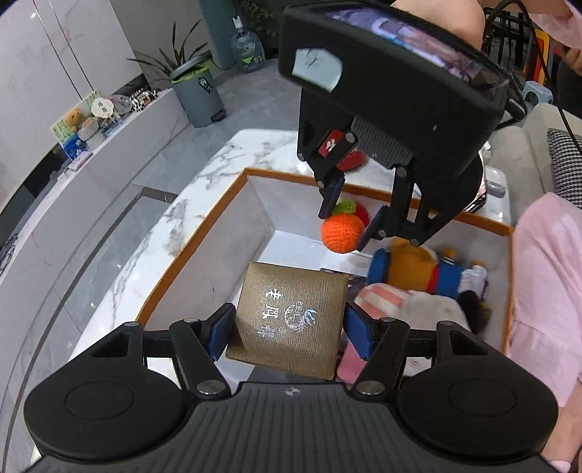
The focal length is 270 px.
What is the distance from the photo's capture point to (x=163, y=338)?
9.1 centimetres

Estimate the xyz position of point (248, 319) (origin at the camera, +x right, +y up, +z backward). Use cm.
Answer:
(-2.2, -3.4, -13.3)

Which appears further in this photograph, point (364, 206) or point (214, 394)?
point (364, 206)

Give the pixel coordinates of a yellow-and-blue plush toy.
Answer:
(418, 269)

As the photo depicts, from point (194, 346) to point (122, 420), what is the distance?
0.130 ft

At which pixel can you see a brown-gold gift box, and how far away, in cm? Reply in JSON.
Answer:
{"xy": [289, 320], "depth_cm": 12.9}

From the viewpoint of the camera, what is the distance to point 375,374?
67mm

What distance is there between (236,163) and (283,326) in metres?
0.448

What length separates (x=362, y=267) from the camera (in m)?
0.308

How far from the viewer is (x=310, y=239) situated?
0.356 m

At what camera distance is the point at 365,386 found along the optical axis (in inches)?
2.45

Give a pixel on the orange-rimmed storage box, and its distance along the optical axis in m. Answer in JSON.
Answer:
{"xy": [204, 240], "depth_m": 0.273}

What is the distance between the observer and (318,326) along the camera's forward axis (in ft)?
0.415

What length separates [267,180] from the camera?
30.2 centimetres

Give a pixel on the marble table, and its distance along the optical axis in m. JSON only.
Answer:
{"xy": [146, 255], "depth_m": 0.424}

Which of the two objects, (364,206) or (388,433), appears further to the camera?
(364,206)

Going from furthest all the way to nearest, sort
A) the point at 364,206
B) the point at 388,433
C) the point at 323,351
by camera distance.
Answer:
the point at 364,206 > the point at 323,351 > the point at 388,433

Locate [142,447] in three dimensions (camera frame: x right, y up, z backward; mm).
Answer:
(-30, -39, -37)

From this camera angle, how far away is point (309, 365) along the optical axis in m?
0.122

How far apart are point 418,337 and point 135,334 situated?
0.346 feet

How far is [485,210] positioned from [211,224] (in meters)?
0.367
